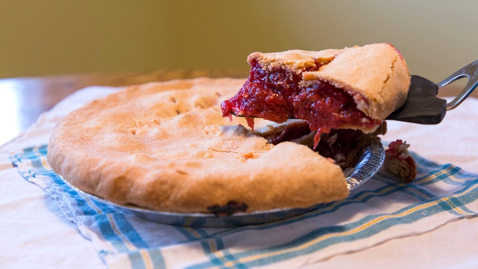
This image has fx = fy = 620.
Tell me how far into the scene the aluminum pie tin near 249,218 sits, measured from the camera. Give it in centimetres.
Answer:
42.0 cm.
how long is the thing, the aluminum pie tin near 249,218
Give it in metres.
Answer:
0.215 m.
